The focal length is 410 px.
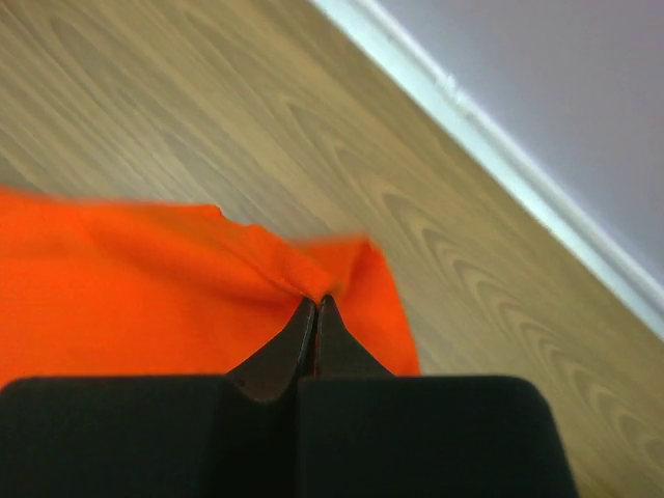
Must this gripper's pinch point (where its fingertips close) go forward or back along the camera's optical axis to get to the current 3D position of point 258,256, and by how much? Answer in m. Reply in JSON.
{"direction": "forward", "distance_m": 0.107}

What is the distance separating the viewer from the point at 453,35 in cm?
26.5

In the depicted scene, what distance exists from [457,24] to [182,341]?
0.267 meters

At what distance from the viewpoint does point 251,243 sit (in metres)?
0.260

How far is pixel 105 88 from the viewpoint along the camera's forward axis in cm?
27.4

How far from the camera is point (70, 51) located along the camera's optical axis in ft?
0.907

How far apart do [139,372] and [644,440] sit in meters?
0.332

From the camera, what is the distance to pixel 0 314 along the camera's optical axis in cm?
25.3

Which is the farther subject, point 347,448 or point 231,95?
point 231,95

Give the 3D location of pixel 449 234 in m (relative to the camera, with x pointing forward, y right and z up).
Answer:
(0.276, 0.078, 0.011)

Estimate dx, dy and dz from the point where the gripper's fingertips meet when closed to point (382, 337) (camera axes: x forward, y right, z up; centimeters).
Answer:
(11.2, 3.6, -3.6)

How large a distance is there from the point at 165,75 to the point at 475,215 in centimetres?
23.4

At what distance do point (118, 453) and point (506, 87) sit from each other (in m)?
0.293

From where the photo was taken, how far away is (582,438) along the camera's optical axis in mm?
264

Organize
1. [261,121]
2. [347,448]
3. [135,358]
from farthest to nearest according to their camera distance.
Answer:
[261,121] > [135,358] > [347,448]

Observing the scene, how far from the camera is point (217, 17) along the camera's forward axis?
28.6cm

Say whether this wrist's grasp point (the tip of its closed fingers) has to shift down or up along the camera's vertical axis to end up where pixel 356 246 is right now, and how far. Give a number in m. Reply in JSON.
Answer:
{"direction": "up", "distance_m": 0.023}

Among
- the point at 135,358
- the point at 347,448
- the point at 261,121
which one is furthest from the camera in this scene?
the point at 261,121

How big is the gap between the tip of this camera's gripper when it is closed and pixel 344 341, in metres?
0.051

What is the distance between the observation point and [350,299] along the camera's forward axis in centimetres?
26.3

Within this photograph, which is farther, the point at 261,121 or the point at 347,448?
the point at 261,121

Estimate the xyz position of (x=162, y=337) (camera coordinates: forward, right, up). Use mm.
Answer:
(257, -110, -55)

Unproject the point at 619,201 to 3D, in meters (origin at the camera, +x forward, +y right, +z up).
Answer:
(0.262, 0.185, 0.032)

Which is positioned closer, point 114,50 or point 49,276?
point 49,276

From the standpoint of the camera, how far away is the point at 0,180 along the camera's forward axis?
262 mm

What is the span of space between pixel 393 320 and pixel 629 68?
0.602ft
